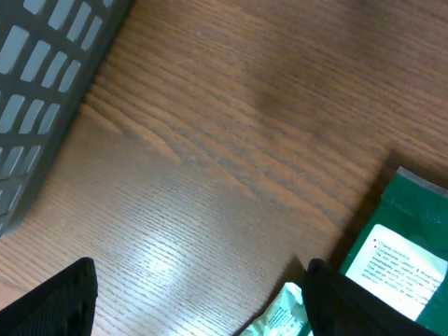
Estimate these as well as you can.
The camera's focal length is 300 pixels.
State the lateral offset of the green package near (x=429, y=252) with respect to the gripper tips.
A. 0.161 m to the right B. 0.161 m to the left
A
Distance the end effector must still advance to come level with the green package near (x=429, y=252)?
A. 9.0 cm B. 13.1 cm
A
